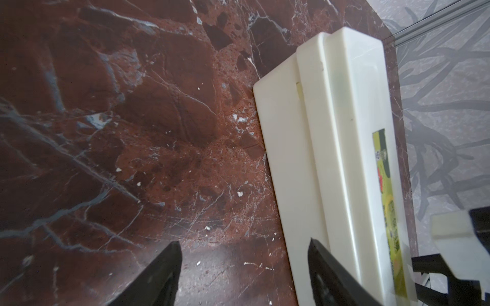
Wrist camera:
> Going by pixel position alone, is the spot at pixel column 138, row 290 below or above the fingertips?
below
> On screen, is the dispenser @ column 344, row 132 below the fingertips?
no
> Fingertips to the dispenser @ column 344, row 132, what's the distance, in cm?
9.8 cm
